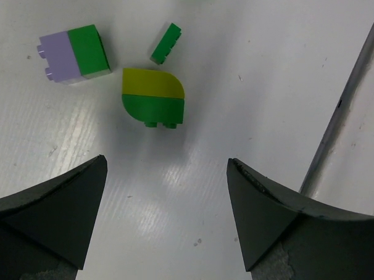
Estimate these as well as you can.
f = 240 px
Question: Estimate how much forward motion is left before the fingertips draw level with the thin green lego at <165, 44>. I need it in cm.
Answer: 9.7 centimeters

